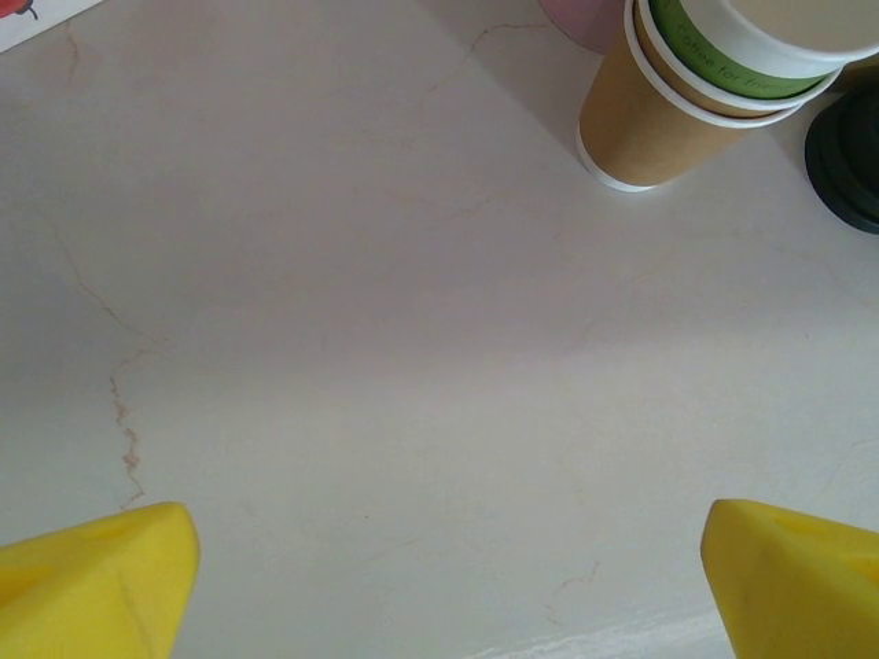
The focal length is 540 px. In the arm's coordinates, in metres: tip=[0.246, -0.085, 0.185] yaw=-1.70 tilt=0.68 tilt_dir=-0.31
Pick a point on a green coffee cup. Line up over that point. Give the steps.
Green coffee cup: at (688, 44)
Going straight down, the gripper lands at: (396, 480)
Error right in the image ~ 0.097 m
Error up in the image ~ 0.155 m
Image right, in the arm's axes = (cos(yaw), sin(yaw)) = (cos(-1.70), sin(-1.70)) = (-0.129, -0.992)
Image up, in the arm's axes = (-sin(yaw), cos(yaw)) = (0.992, -0.129)
Move = error right * image right + error up * image up = 0.097 * (-0.129, -0.992) + 0.155 * (0.992, -0.129) = (0.141, -0.116) m
New position = tip + move = (0.246, -0.085) + (0.141, -0.116) = (0.387, -0.201) m
Length of the move = sqrt(0.141**2 + (-0.116)**2) = 0.183 m
Already lined up (within 0.02 m)? 0.183 >= 0.02, so no
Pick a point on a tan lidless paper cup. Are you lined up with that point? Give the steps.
Tan lidless paper cup: at (642, 136)
Going straight down, the gripper lands at: (396, 480)
Error right in the image ~ 0.107 m
Error up in the image ~ 0.153 m
Image right, in the arm's axes = (cos(yaw), sin(yaw)) = (cos(-1.70), sin(-1.70)) = (-0.129, -0.992)
Image up, in the arm's axes = (-sin(yaw), cos(yaw)) = (0.992, -0.129)
Move = error right * image right + error up * image up = 0.107 * (-0.129, -0.992) + 0.153 * (0.992, -0.129) = (0.138, -0.126) m
New position = tip + move = (0.246, -0.085) + (0.138, -0.126) = (0.384, -0.211) m
Length of the move = sqrt(0.138**2 + (-0.126)**2) = 0.187 m
Lined up (within 0.02 m)? 0.187 >= 0.02, so no
